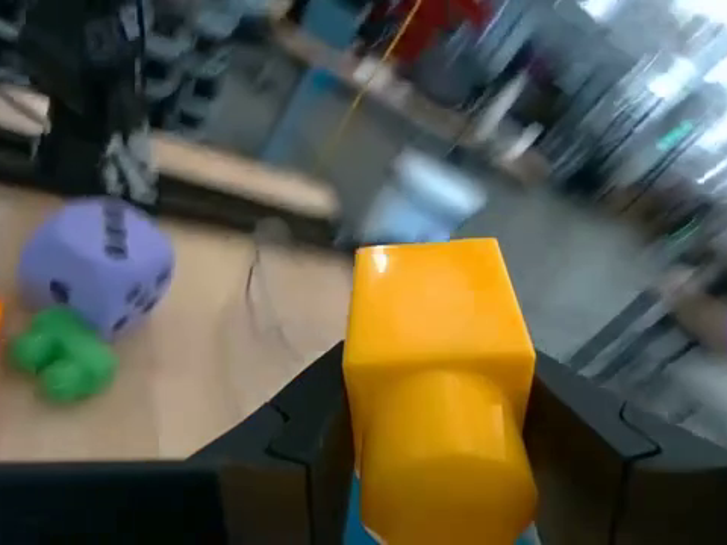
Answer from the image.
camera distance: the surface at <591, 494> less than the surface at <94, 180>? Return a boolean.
true
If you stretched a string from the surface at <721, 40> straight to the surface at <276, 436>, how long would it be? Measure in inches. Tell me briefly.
My estimate is 173 in.
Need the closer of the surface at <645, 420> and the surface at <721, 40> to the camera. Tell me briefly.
The surface at <645, 420> sits closer.
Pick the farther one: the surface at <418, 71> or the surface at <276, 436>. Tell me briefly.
My answer is the surface at <418, 71>.
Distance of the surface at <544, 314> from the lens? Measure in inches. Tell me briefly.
Maybe 110 in.
